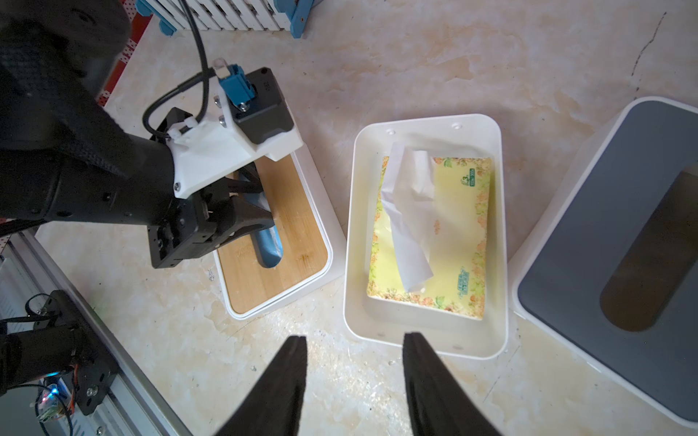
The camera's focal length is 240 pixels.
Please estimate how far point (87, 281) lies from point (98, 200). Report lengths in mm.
approximately 406 millimeters

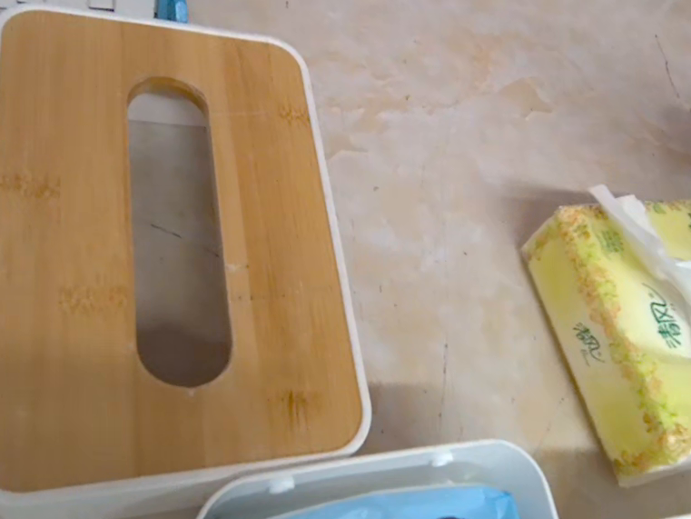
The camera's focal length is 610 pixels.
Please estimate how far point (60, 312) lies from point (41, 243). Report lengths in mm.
approximately 24 millimeters

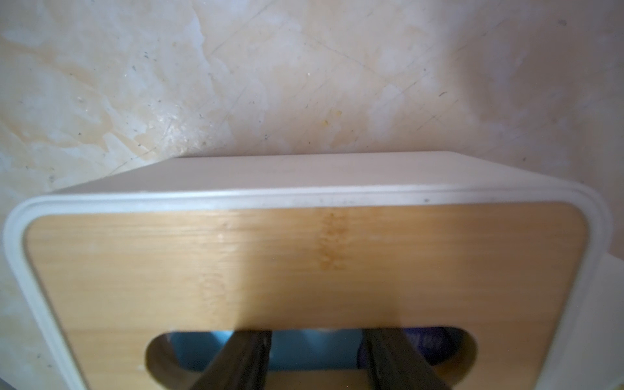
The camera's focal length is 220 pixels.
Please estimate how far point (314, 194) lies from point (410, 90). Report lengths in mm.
approximately 82 millimeters

